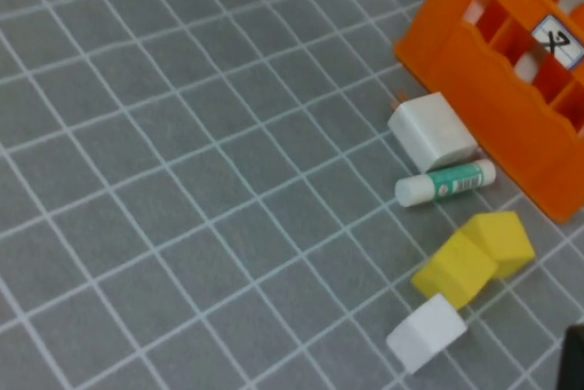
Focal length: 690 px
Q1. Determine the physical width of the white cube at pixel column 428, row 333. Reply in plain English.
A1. The real width of the white cube at pixel column 428, row 333 is roughly 2.6 cm.

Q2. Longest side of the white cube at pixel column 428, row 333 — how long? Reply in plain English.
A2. The span of the white cube at pixel column 428, row 333 along its longest direction is 4.5 cm.

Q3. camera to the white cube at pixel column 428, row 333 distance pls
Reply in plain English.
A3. From the viewpoint of this photo, the white cube at pixel column 428, row 333 is 40.0 cm away.

